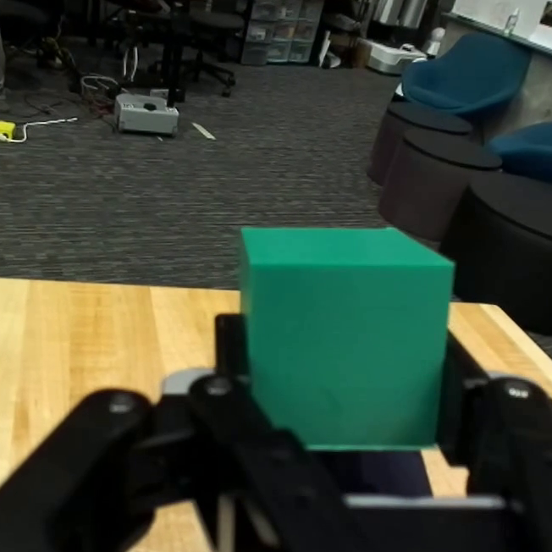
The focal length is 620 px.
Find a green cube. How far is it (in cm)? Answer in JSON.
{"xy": [343, 287], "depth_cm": 13.6}
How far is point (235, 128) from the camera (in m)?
3.550
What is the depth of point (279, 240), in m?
0.158
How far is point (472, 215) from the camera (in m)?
2.357
